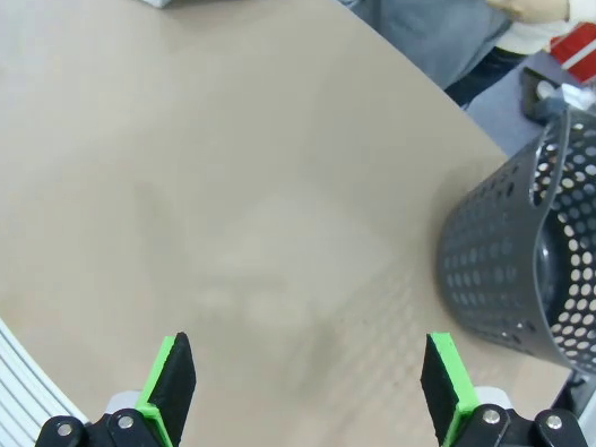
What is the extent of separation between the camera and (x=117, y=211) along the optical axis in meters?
0.424

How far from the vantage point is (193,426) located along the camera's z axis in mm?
397

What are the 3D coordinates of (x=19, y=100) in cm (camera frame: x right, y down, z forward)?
(-35.8, -15.8, 42.5)

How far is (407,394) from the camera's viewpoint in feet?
1.440

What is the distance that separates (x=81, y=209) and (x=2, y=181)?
12.1 cm

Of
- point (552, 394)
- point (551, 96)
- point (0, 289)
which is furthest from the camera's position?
point (551, 96)

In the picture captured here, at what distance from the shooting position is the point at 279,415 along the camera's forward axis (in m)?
0.413

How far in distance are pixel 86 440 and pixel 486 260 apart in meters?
0.341

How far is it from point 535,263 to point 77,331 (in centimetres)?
44.3

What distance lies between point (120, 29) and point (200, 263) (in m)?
0.325

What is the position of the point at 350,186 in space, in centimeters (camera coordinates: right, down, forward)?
(6.0, -4.3, 47.2)

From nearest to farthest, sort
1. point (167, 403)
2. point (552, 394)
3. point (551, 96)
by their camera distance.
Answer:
point (167, 403) < point (552, 394) < point (551, 96)

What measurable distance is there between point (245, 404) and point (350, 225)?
0.230 metres

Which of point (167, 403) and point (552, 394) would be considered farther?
point (552, 394)

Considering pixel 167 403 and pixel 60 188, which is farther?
pixel 60 188

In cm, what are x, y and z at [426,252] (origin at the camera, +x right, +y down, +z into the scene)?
(15.4, 3.5, 47.4)

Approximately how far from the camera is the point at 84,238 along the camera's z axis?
0.412m

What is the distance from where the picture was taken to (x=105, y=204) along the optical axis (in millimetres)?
423

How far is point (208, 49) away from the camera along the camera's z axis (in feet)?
1.565

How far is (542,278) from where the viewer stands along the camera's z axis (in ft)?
1.605

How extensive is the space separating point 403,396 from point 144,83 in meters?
0.483

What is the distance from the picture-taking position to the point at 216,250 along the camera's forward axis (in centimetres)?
43.5
